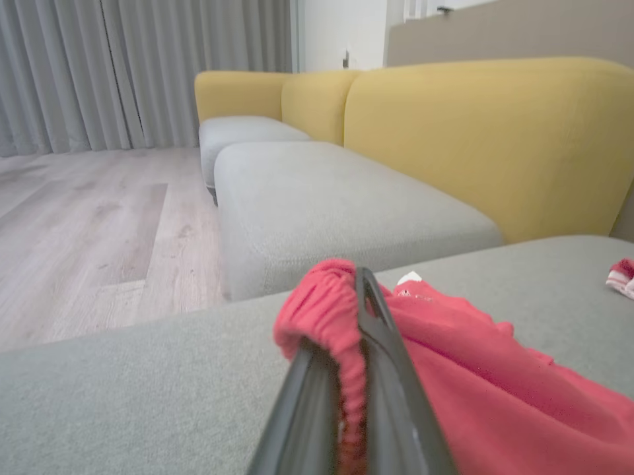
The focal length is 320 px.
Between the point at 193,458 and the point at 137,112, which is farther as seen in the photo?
the point at 137,112

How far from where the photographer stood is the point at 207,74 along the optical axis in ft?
8.172

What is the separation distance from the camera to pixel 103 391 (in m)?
0.254

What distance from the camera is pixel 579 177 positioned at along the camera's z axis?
0.612 metres

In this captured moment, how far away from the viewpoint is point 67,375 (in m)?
0.274

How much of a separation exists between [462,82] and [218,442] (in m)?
0.947

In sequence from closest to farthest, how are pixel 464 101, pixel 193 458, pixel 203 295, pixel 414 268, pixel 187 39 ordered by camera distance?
pixel 193 458, pixel 414 268, pixel 464 101, pixel 203 295, pixel 187 39

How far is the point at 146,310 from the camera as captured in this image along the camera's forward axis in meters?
0.945

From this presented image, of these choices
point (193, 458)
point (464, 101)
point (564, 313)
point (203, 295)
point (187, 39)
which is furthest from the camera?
point (187, 39)

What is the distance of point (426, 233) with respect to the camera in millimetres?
609

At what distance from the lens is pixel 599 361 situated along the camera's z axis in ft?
0.808

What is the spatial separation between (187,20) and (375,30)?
78.51 inches

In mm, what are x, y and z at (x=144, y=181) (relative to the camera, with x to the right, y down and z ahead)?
(-1085, -355, 2158)

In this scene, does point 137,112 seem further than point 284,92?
Yes

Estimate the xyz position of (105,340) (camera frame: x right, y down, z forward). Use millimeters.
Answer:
(-200, 99, 317)

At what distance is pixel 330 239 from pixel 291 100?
6.410 ft

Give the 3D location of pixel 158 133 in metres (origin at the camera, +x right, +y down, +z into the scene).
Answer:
(-1.463, -0.964, 3.168)

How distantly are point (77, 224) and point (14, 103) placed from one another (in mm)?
2099

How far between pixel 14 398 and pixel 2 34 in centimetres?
355.6

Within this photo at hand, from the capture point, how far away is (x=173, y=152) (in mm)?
2972

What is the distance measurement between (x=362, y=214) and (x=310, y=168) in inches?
13.67

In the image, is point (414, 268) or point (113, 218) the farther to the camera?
point (113, 218)

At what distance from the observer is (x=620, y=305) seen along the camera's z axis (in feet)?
1.052
